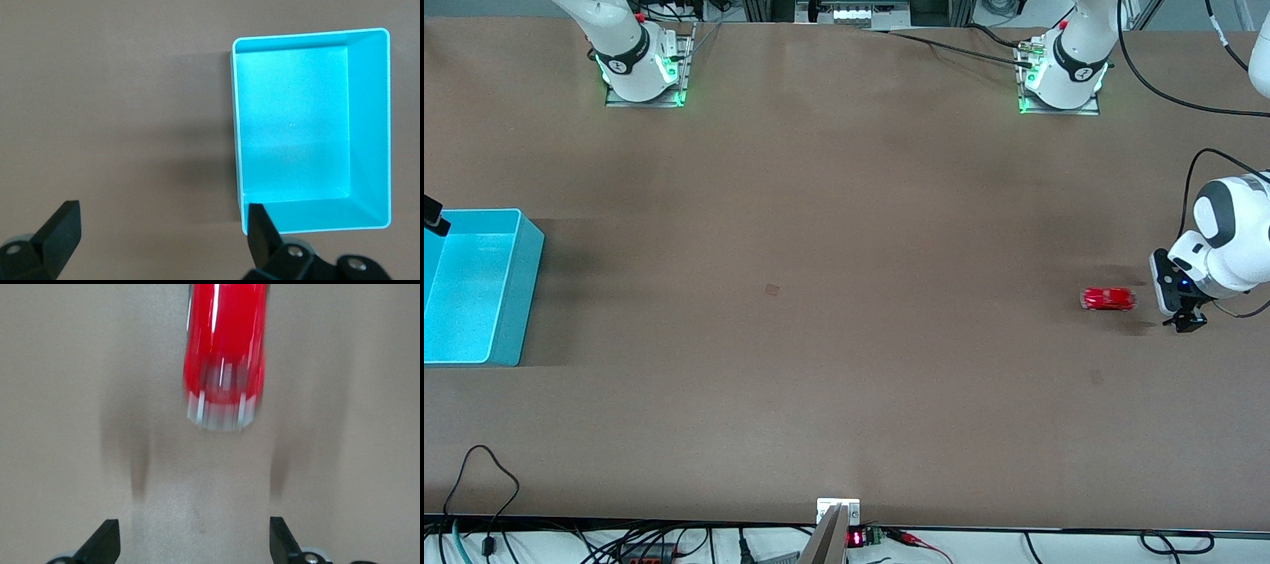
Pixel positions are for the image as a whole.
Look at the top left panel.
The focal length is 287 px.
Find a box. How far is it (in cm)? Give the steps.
Pixel: (369, 142)
Opposite edges: (309, 34), (319, 231)
Apparent span = sqrt((319 - 309)^2 + (231 - 34)^2) = 197 px
Physical span: about 31.7 cm
Distance = focal length * physical span / apparent span = 287 * 31.7 / 197 = 46.2 cm
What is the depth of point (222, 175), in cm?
55.5
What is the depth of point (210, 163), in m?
0.554
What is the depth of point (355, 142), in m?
0.526
